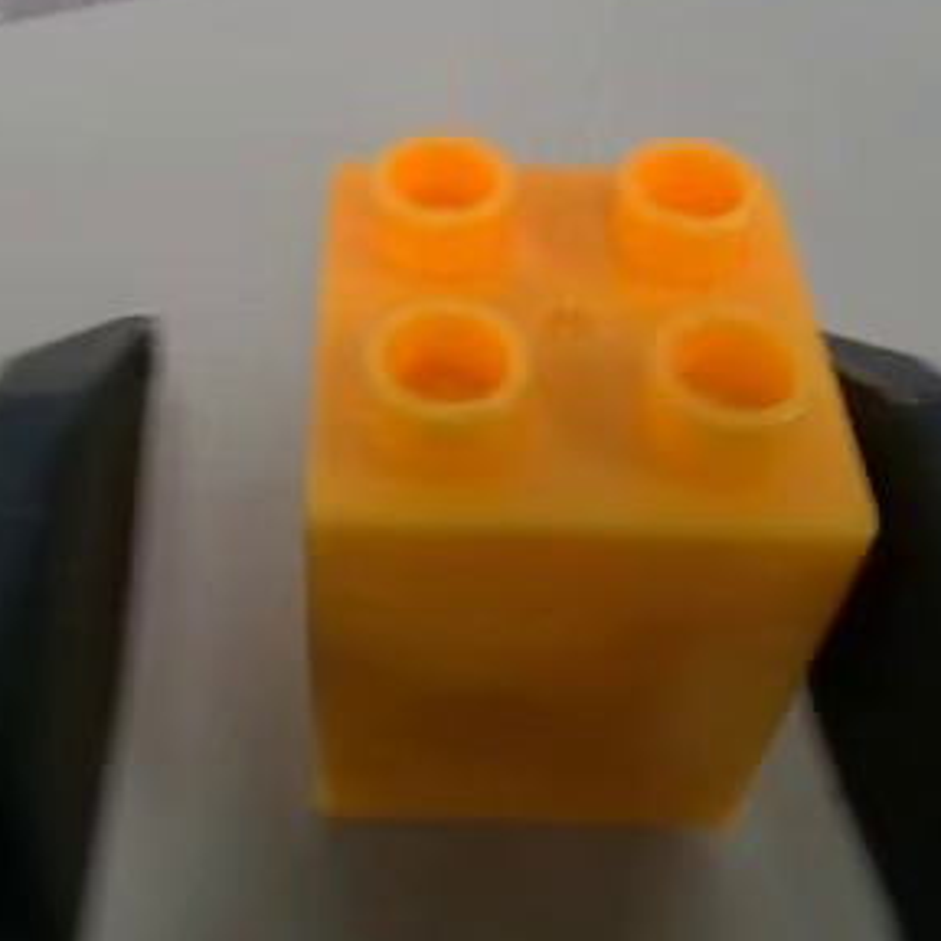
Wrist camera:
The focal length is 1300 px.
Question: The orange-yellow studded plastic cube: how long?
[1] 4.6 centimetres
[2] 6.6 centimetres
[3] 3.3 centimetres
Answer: 1

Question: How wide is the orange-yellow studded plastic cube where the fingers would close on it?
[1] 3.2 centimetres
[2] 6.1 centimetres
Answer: 1

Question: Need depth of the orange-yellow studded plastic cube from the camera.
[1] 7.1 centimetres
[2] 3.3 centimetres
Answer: 1

